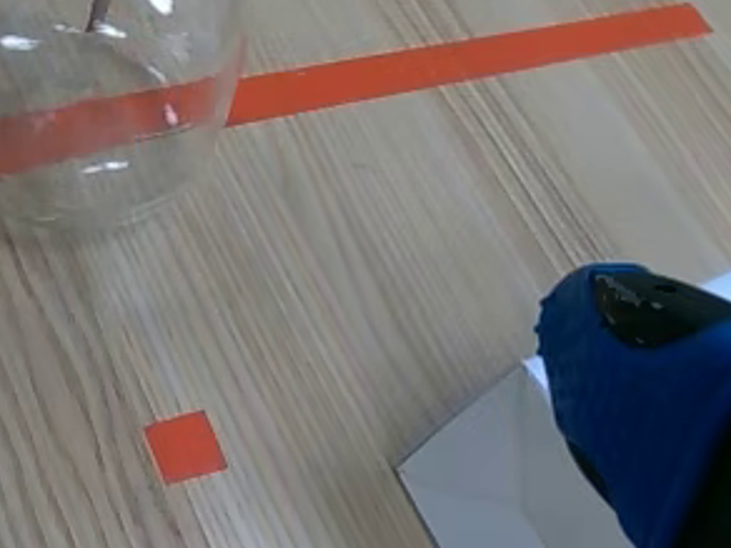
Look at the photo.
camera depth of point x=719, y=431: 9.2 cm
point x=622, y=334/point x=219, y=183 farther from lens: point x=219, y=183
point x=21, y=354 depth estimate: 27.7 cm
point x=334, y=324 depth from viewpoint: 32.5 cm
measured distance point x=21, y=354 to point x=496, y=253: 17.5 cm
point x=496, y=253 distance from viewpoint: 36.7 cm
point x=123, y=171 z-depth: 27.3 cm
